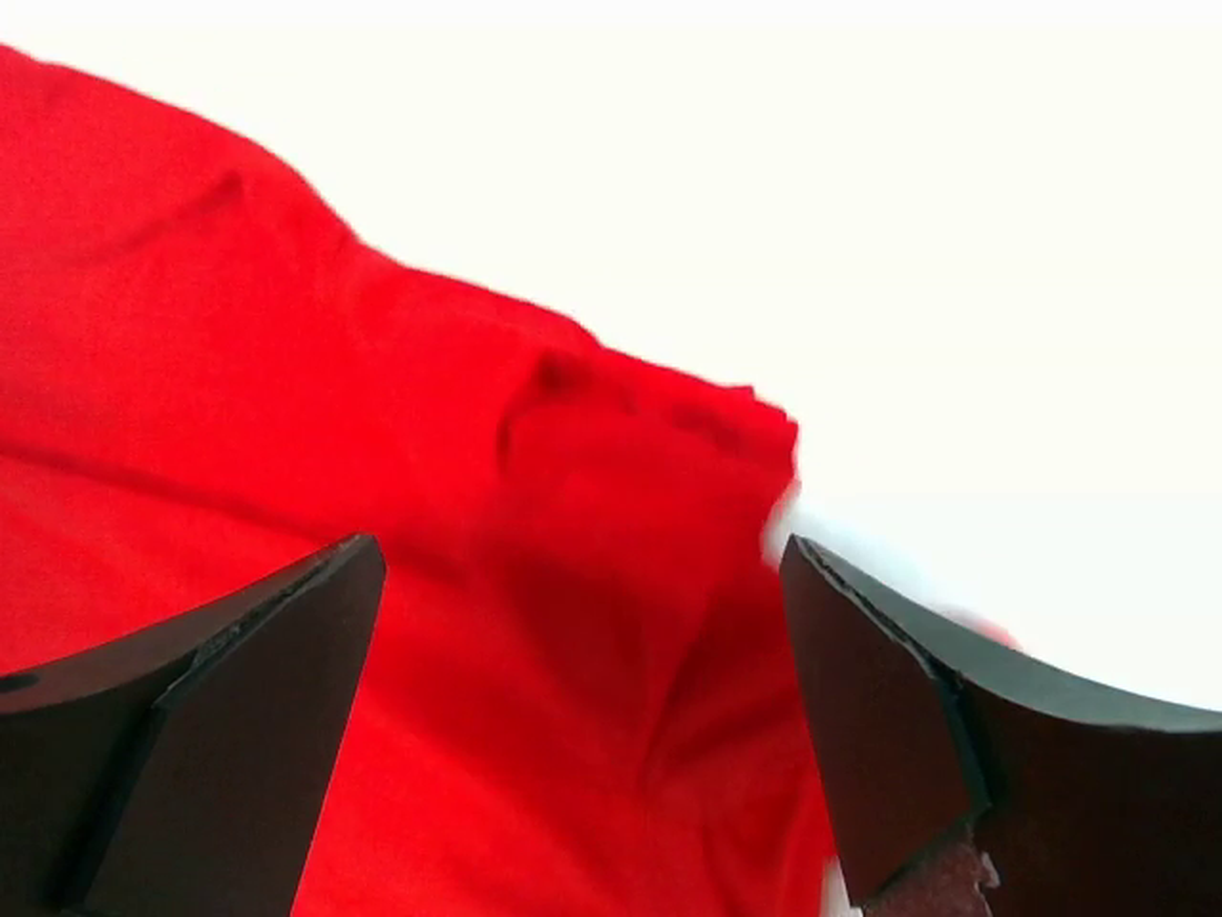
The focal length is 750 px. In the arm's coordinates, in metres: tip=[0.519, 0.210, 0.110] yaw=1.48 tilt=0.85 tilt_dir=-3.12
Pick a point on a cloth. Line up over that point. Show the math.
Cloth: at (235, 390)
Going straight down, the gripper lands at: (626, 509)
Offset right in the image ~ -0.130 m
Offset up in the image ~ 0.037 m
Image right, in the arm's axes = (cos(yaw), sin(yaw)) = (cos(1.48), sin(1.48)) = (0.091, 0.996)
Image up, in the arm's axes = (-sin(yaw), cos(yaw)) = (-0.996, 0.091)
Move = offset right * image right + offset up * image up = -0.130 * (0.091, 0.996) + 0.037 * (-0.996, 0.091) = (-0.049, -0.126) m
New position = tip + move = (0.519, 0.210) + (-0.049, -0.126) = (0.470, 0.084) m
Distance to move = sqrt((-0.049)**2 + (-0.126)**2) = 0.135 m
Already lined up (within 0.02 m)? 0.135 >= 0.02, so no
